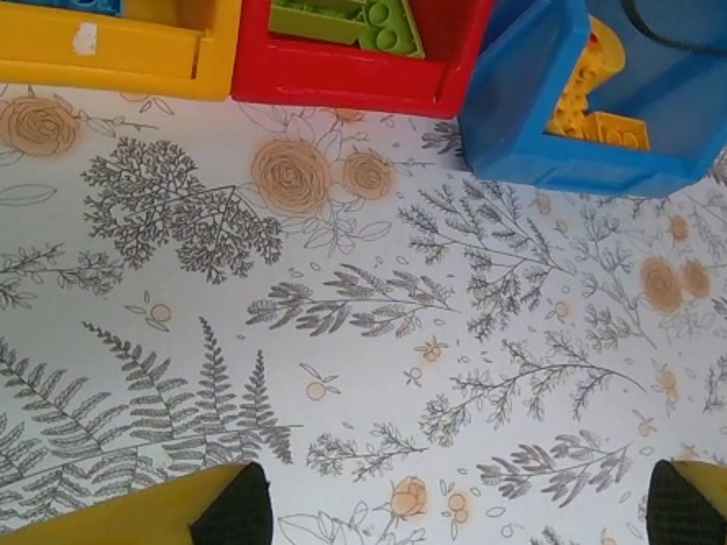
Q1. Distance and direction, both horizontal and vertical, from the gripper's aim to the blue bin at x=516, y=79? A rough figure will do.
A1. right 0.03 metres, then up 0.01 metres

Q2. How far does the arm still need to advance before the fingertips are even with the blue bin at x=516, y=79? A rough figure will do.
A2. 0.25 metres

